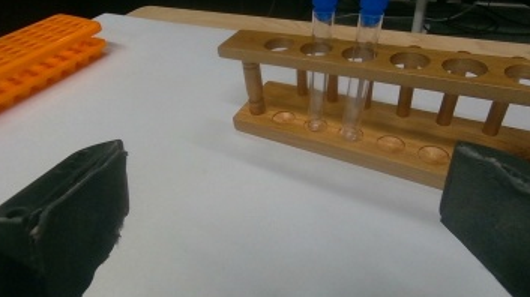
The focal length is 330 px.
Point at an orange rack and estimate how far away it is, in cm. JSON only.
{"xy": [2, 71], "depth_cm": 38.7}
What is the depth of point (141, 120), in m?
0.344
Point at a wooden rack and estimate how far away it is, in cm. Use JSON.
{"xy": [404, 147], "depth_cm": 24.0}
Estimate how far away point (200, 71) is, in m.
0.407
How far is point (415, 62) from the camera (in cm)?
20.7
